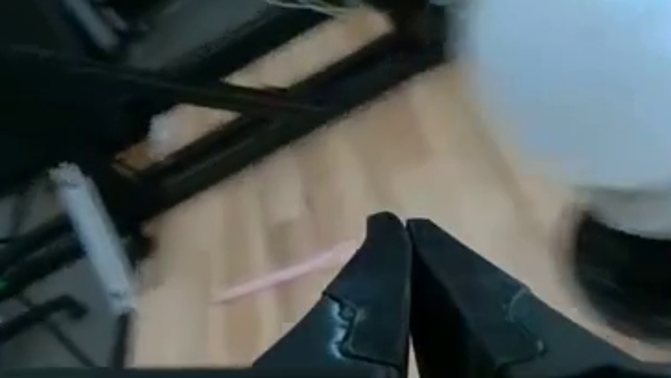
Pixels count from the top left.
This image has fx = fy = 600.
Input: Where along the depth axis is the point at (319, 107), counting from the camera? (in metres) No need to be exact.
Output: 0.55 metres.
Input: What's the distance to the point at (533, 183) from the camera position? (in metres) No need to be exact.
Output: 0.42 metres.
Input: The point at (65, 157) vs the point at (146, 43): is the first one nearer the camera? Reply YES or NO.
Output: YES.
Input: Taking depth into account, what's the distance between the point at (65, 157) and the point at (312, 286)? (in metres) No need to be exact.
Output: 0.26 metres.
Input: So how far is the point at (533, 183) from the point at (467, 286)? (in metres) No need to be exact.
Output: 0.36 metres.
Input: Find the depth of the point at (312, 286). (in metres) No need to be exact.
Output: 0.45 metres.
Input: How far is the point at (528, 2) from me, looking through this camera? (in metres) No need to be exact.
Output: 0.10 metres.
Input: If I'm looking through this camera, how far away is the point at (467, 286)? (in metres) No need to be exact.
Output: 0.08 metres.
